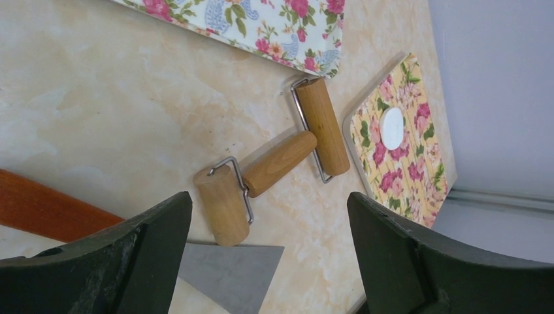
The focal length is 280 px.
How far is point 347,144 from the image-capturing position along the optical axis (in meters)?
0.358

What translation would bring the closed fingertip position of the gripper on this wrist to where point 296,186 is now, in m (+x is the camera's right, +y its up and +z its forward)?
(0.025, -0.009, 0.158)

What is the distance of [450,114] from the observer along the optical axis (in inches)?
22.75

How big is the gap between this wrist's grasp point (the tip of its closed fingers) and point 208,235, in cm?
11.5

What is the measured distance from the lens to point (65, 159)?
6.87 inches

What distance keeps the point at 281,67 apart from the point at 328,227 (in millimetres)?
194

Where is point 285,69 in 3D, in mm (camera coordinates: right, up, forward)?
(9, 91, 288)

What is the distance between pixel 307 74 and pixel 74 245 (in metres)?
0.273

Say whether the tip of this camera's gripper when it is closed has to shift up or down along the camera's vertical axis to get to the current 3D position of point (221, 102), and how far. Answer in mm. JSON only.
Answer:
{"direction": "up", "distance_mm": 69}

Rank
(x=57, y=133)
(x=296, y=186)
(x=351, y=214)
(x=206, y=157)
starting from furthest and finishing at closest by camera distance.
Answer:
(x=296, y=186) > (x=206, y=157) > (x=57, y=133) > (x=351, y=214)

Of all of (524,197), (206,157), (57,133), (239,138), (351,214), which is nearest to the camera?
(351,214)

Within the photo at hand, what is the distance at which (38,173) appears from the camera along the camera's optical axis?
6.55 inches

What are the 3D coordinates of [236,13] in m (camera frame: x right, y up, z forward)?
(-0.036, 0.128, 0.247)

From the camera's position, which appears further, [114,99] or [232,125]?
[232,125]

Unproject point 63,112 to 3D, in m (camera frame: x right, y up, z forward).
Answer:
(-0.133, 0.029, 0.173)

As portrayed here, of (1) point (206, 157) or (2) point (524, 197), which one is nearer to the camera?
(1) point (206, 157)

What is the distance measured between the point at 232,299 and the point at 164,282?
0.165 metres

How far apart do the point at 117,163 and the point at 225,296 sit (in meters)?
0.147

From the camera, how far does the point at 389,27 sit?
0.415 metres

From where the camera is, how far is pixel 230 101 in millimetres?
249

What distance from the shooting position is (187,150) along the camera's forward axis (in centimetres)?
22.6

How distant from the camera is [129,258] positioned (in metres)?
0.084

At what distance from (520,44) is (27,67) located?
0.619 metres

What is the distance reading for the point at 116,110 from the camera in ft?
0.629

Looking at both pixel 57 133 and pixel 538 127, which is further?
pixel 538 127

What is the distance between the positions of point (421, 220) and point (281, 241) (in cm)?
33.3

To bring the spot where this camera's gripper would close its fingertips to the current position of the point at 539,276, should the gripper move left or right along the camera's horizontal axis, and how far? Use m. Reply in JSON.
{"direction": "right", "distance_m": 0.045}
